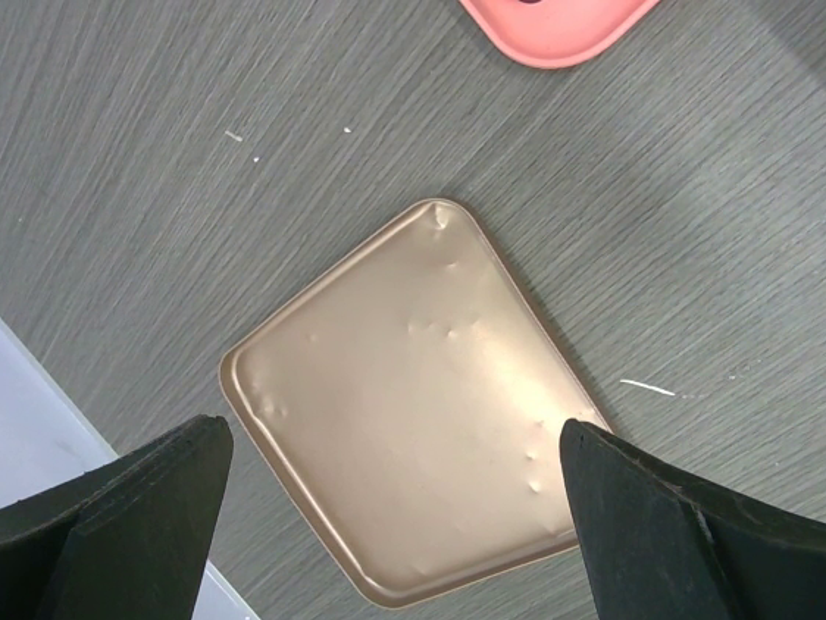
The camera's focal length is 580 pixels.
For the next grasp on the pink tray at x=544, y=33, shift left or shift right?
right
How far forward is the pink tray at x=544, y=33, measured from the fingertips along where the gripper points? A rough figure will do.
~7 in
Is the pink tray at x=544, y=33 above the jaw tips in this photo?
yes
